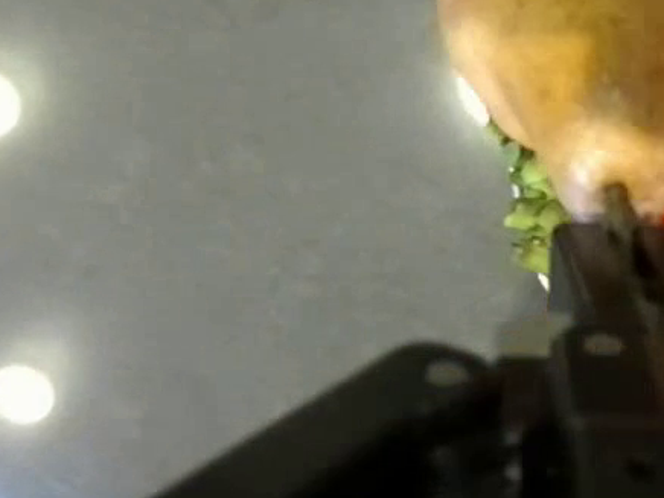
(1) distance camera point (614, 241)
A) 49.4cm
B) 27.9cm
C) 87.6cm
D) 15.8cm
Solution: D
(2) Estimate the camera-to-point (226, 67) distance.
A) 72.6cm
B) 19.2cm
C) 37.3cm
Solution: C
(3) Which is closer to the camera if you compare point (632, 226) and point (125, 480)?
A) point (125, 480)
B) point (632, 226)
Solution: B
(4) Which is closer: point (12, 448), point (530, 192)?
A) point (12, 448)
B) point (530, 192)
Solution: B
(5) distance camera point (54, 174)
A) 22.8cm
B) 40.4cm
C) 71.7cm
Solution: B
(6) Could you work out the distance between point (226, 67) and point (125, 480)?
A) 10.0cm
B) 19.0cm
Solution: B
